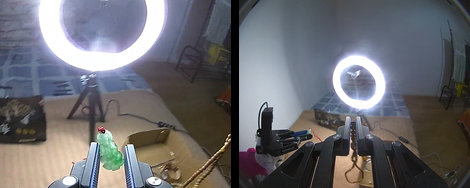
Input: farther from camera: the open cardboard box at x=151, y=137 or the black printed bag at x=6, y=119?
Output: open cardboard box
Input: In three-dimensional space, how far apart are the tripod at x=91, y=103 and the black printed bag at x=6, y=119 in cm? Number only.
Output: 23.3
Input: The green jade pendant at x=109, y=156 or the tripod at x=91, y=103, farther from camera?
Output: tripod
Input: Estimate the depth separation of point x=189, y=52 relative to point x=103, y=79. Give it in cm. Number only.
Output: 129.4
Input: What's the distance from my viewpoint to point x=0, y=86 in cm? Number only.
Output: 58.9
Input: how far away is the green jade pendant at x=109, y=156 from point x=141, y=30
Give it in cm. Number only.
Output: 30.9
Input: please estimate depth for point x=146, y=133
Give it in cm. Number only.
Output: 46.7
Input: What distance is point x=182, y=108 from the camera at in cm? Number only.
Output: 136.5
